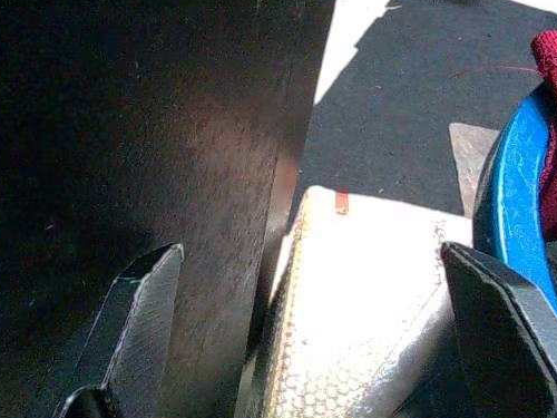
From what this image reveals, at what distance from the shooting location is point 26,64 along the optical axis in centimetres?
7.1

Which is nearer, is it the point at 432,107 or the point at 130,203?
the point at 130,203

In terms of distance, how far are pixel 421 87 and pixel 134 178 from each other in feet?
3.504

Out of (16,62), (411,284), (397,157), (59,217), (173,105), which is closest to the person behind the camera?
(16,62)

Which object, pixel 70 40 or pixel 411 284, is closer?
pixel 70 40

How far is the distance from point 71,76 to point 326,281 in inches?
16.97

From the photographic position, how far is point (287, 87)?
0.783ft

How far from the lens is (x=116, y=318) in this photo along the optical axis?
78mm

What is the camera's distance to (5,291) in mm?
87

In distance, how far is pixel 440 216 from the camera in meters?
0.572

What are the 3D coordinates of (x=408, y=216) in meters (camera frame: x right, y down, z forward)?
(0.157, 0.010, 0.563)

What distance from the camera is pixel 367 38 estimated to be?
1.185m

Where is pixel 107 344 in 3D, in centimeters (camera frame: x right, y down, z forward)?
(-2.8, 2.2, 7.3)

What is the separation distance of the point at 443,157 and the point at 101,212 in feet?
2.989

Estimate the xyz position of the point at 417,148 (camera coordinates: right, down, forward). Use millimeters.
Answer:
(279, -121, 936)

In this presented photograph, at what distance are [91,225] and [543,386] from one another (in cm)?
9.1

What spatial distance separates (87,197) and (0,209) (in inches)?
0.82

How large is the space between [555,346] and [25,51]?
0.096 metres

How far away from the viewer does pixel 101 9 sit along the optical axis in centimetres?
8.1

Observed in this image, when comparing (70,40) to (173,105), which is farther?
(173,105)

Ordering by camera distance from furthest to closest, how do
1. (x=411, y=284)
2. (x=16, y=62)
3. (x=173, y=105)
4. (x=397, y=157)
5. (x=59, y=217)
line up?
(x=397, y=157), (x=411, y=284), (x=173, y=105), (x=59, y=217), (x=16, y=62)

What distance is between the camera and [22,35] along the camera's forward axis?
0.226ft

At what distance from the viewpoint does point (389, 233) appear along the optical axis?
21.40 inches
